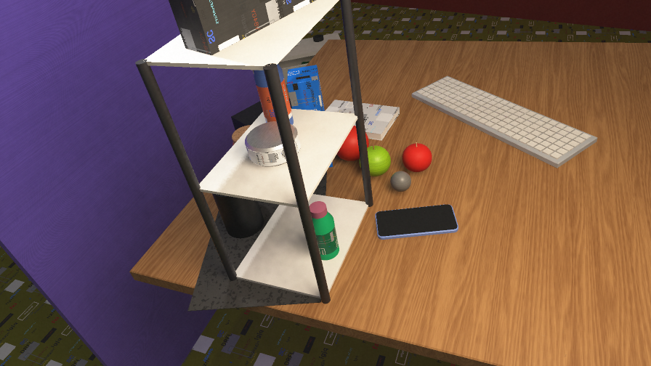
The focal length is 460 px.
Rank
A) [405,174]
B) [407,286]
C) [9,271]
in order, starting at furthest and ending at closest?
[9,271]
[405,174]
[407,286]

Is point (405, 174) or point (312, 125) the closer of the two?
point (312, 125)

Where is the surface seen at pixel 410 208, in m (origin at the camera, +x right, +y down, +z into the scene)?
(0.166, 0.049, 0.899)

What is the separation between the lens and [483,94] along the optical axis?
116.4 centimetres

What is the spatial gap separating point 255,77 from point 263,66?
242mm

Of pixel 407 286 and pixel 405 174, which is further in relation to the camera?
pixel 405 174

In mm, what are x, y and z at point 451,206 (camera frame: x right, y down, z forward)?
(242, 45, 886)

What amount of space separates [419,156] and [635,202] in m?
0.396

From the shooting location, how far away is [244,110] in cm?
114.3

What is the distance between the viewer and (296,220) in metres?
0.923

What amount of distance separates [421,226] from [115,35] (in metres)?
0.947

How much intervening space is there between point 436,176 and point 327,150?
337 millimetres

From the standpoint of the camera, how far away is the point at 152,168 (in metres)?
1.409

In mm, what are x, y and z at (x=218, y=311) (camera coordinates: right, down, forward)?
(-425, 511, 1827)

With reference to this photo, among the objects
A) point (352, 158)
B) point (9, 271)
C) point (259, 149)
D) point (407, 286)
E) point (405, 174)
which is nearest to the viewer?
point (259, 149)

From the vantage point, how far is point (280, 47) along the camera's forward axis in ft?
1.782

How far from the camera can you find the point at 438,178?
0.968 meters

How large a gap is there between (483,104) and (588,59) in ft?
1.255

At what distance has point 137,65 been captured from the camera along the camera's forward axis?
571 mm

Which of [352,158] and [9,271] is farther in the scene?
[9,271]

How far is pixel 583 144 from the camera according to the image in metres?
0.960

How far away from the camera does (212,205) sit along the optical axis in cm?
100.8

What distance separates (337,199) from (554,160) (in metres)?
0.448
